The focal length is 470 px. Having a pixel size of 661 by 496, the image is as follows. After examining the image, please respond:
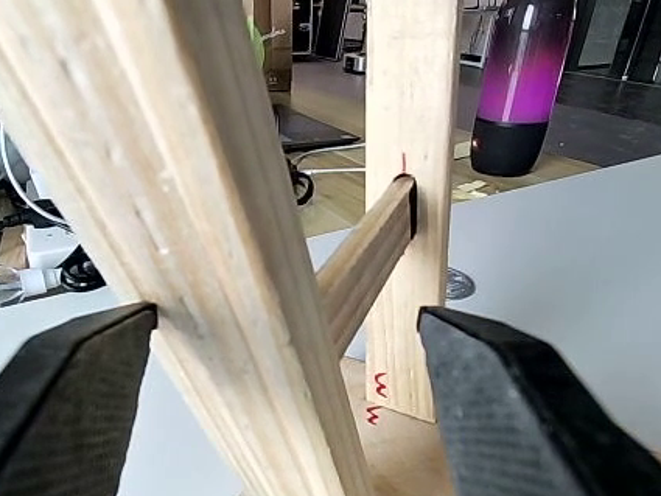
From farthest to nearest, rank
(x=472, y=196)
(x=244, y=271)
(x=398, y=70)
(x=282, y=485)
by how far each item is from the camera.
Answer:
(x=472, y=196), (x=398, y=70), (x=282, y=485), (x=244, y=271)

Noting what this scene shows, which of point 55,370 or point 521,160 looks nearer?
point 55,370

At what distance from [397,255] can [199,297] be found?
3.67 inches

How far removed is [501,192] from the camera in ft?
2.056

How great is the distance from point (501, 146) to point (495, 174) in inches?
1.50

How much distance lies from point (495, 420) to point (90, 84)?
78 millimetres

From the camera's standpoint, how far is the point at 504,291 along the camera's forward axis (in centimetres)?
40.0

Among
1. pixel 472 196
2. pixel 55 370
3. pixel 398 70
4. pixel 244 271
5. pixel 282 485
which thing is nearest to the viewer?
pixel 55 370

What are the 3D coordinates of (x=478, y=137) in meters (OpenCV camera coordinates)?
(0.198, -0.146, 0.683)

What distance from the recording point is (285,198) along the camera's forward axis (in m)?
0.086

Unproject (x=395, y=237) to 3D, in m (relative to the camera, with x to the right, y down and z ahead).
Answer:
(0.022, -0.003, 0.168)

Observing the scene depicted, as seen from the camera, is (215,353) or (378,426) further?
(378,426)

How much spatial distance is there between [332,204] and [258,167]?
498 mm

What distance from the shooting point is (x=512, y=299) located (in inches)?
15.37

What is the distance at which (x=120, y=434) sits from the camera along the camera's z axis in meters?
0.076

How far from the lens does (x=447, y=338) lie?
84mm

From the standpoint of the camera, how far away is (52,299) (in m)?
0.341

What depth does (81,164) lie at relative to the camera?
0.269 ft

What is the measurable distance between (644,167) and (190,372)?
2.591ft

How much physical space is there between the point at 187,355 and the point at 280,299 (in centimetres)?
3.4

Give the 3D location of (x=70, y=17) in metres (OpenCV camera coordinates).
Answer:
(-0.036, -0.032, 0.067)

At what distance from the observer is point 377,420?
8.83 inches

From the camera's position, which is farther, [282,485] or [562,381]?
[282,485]
